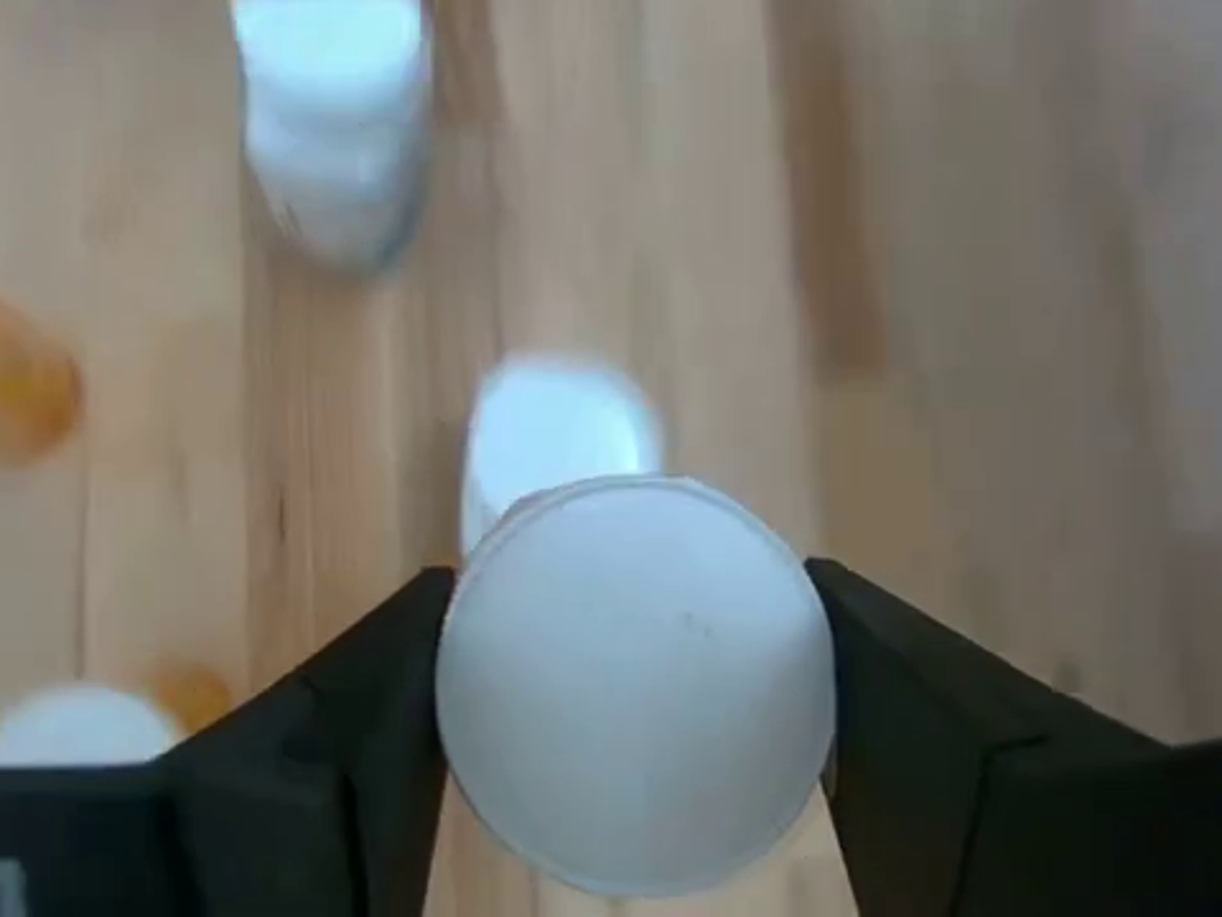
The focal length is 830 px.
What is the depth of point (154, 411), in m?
0.24
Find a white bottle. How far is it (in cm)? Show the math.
Pixel: (332, 52)
Edge pixels: (245, 136), (426, 136)
Span in pixels = 426 - 245 = 181 px
Real span ~ 4.1 cm
Distance = focal length * real span / span in pixels = 830 * 4.1 / 181 = 18.8 cm
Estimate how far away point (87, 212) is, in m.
0.24
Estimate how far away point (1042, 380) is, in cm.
28.1
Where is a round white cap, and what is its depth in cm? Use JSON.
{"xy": [82, 724], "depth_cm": 16.6}
